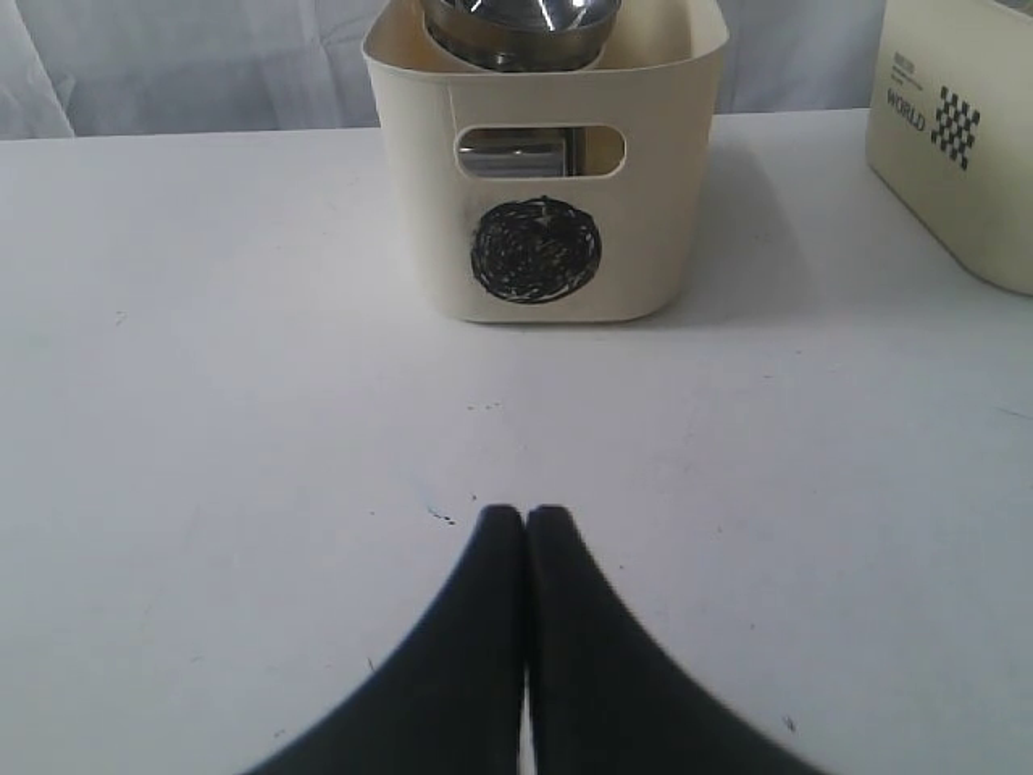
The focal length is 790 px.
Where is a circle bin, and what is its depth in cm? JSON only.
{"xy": [575, 234], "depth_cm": 40.0}
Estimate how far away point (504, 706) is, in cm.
7.0
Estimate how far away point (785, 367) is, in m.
0.404
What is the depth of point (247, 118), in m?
0.759
